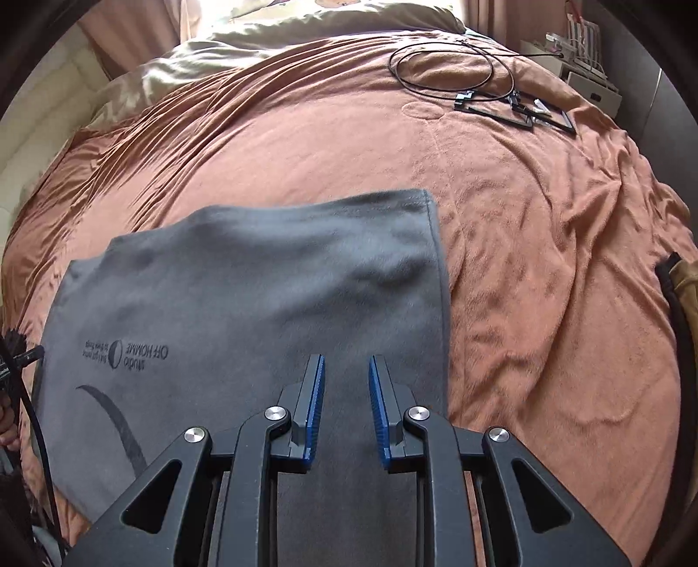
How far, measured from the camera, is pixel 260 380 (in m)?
0.145

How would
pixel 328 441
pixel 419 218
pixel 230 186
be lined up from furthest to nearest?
1. pixel 230 186
2. pixel 419 218
3. pixel 328 441

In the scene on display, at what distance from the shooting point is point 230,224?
0.654 feet

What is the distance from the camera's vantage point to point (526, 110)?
0.767 ft

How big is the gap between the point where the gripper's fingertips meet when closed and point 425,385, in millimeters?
39

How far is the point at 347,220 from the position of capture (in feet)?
0.608

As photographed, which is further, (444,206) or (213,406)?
(444,206)

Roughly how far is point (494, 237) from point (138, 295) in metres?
0.294

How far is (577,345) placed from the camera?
0.430 feet

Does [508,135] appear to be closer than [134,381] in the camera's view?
No

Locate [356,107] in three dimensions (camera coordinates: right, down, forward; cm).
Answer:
(1.0, -23.0, 28.2)

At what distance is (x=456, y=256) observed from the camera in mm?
175

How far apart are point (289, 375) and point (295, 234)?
9.6cm

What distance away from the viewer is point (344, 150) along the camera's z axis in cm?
24.6

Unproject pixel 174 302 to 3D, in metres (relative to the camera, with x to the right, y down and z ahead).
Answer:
(-0.133, 0.006, 0.182)

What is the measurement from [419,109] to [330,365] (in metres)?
0.302

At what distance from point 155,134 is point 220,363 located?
1.769ft

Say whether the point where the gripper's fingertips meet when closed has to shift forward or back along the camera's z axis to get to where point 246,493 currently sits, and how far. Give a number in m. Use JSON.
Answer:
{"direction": "back", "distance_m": 0.081}

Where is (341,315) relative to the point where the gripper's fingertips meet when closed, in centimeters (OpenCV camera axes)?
(-0.5, -2.5, 2.4)

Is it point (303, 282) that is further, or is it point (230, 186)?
point (230, 186)

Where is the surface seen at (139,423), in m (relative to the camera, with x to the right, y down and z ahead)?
(-0.152, 0.094, 0.141)

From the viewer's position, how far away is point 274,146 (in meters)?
0.273

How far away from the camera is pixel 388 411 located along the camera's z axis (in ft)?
0.273

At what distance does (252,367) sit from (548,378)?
17.7 centimetres

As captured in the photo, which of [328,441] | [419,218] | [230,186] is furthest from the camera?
[230,186]

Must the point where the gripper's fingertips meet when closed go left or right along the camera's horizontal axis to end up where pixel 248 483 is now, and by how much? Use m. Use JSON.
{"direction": "left", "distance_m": 0.025}

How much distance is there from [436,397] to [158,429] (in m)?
0.179
